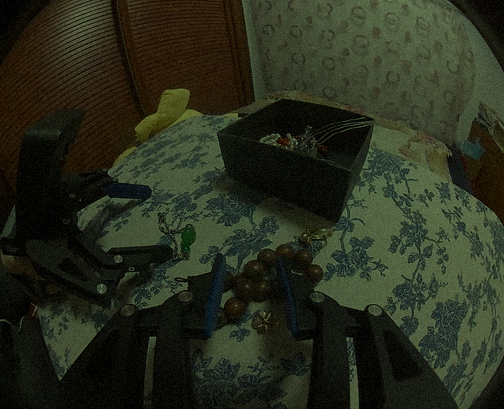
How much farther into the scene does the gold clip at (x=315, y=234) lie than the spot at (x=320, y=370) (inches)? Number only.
4.3
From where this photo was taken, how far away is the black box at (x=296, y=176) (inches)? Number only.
5.9
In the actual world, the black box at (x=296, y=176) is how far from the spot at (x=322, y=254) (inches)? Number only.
2.5
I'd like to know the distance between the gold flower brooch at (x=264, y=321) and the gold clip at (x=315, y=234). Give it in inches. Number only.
3.1
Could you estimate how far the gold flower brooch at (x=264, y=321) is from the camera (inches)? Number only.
4.4
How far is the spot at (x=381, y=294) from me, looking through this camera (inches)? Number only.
4.3
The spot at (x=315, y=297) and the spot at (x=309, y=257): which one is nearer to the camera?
spot at (x=315, y=297)
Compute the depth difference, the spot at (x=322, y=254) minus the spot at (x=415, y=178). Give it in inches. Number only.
-1.5
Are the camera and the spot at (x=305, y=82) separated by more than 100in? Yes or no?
no
